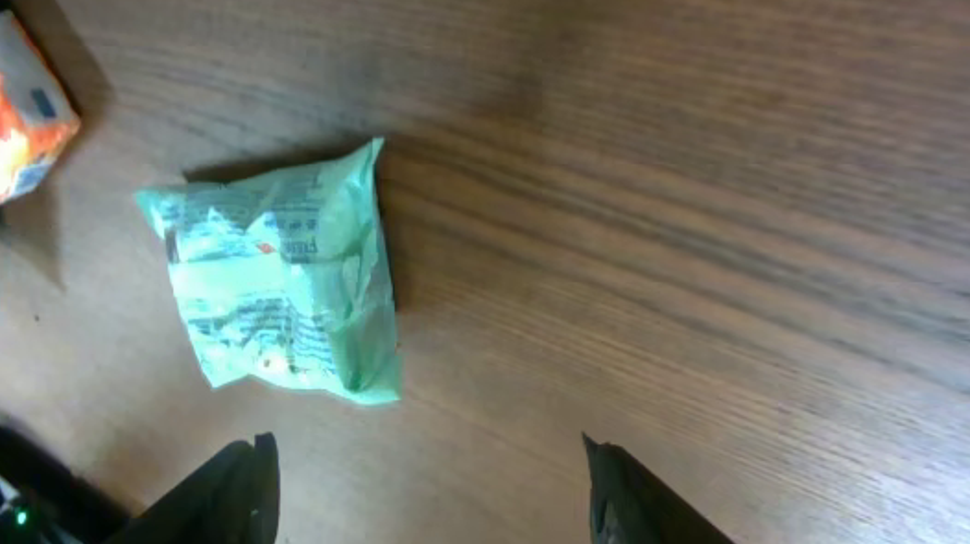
### How do I get my jaws over to the packet at (x=273, y=235)? Need all three directions. Answer in m.
left: 0.039 meters / up: 0.010 meters / forward: 0.076 meters

